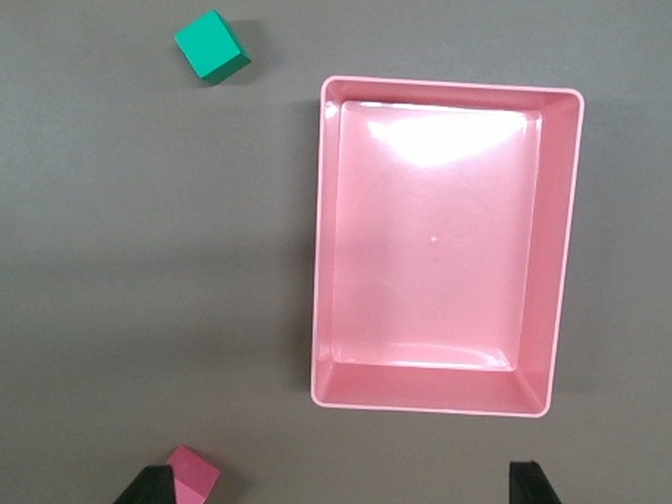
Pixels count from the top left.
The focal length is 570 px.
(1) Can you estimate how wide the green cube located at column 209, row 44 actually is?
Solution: 5 centimetres
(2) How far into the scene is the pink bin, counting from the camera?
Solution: 62 centimetres
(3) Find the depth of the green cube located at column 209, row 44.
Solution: 56 centimetres
